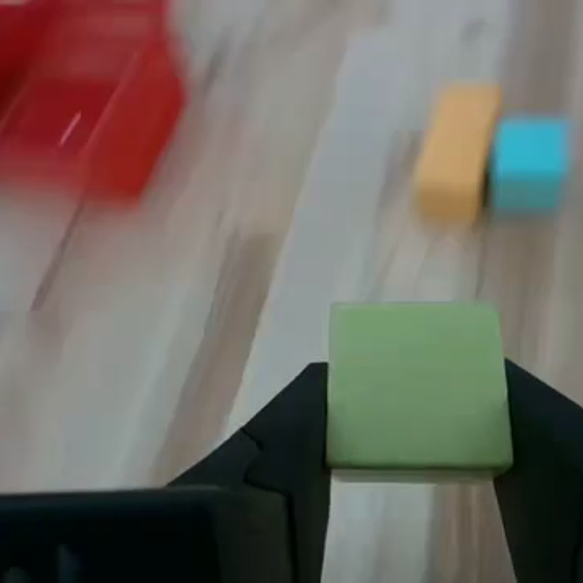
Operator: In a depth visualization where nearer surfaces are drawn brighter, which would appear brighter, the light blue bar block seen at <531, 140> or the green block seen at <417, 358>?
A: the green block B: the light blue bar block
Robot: A: the green block
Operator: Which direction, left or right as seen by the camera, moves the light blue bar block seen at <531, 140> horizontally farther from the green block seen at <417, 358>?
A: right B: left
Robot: A: right
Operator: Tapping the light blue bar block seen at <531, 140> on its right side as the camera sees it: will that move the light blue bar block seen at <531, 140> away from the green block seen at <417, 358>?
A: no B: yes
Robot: A: no
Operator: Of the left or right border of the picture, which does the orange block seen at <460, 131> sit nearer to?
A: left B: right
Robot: B: right
